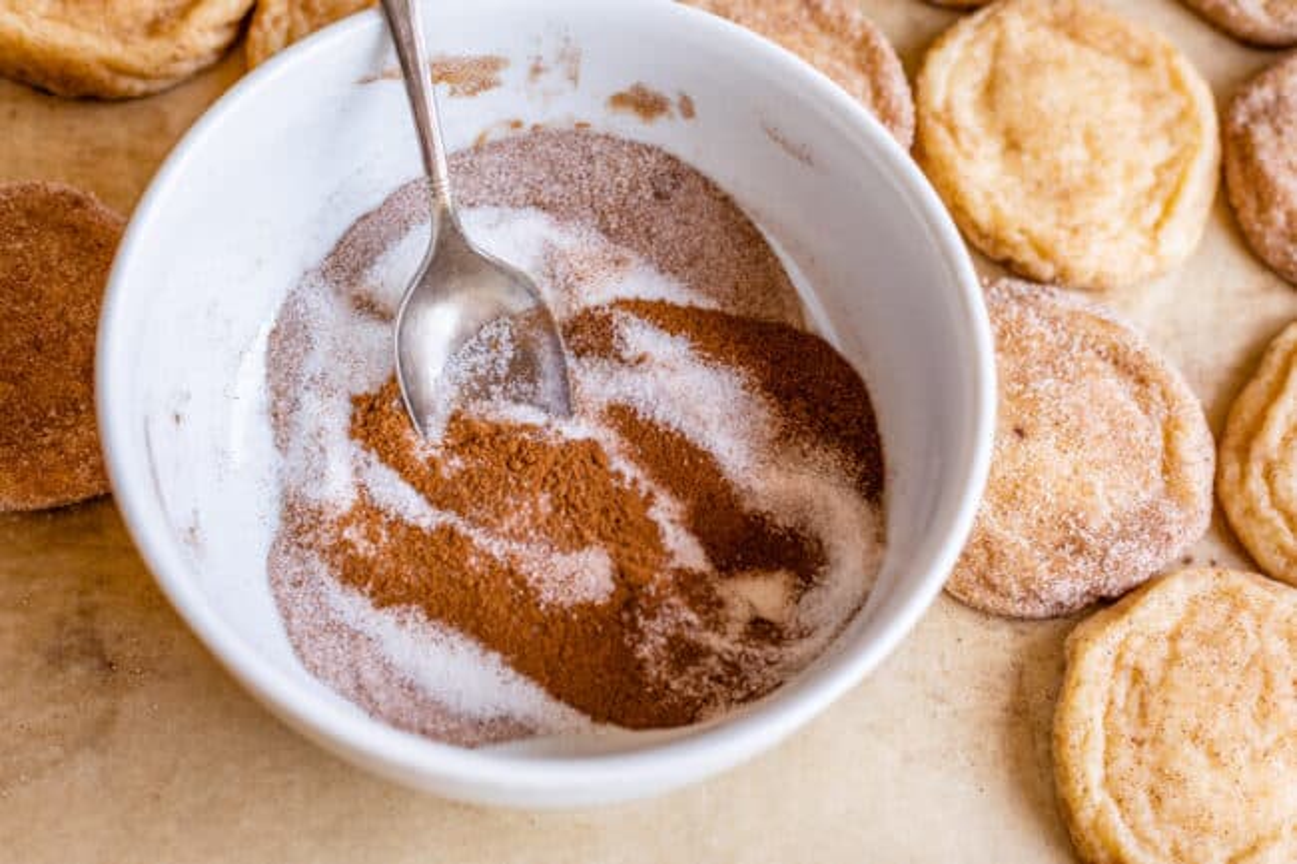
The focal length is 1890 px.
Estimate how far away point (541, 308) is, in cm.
38.4
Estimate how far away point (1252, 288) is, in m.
0.432
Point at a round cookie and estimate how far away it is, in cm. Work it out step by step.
Pixel: (1082, 459)
Opposite edges: (1070, 611), (1094, 304)
Size in pixels = sqrt((1094 - 1070)**2 + (611 - 304)**2) = 308 px
Real size ~ 6.6 cm
Depth = focal length * real size / size in pixels = 1890 * 6.6 / 308 = 40.5 cm
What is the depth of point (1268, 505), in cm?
40.6
